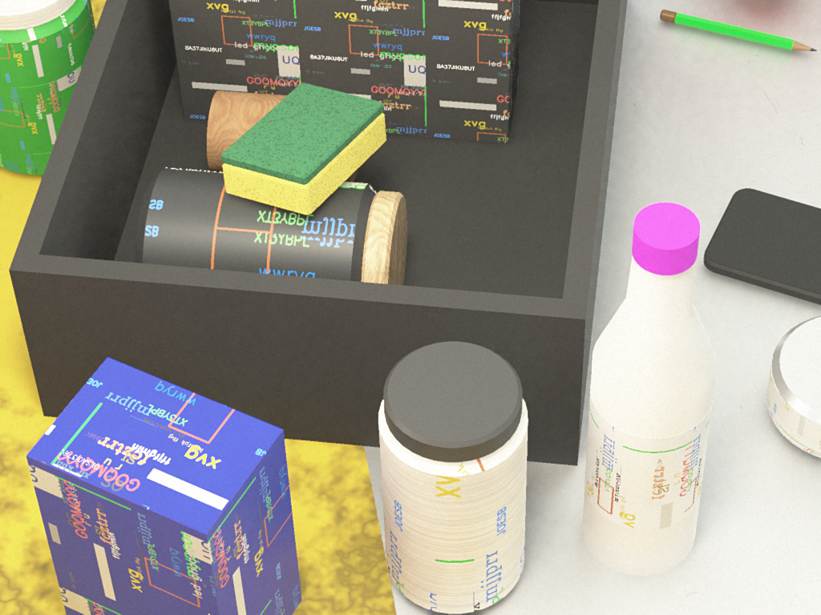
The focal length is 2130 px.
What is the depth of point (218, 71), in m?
1.321
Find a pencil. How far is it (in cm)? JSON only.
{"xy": [733, 31], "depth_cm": 139.5}
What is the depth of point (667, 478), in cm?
105.4
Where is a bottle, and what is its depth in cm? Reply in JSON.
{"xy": [650, 405], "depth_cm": 101.2}
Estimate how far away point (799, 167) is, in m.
1.316
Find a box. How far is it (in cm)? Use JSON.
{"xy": [165, 503], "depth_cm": 97.6}
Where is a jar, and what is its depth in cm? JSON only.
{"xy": [454, 476], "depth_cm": 100.9}
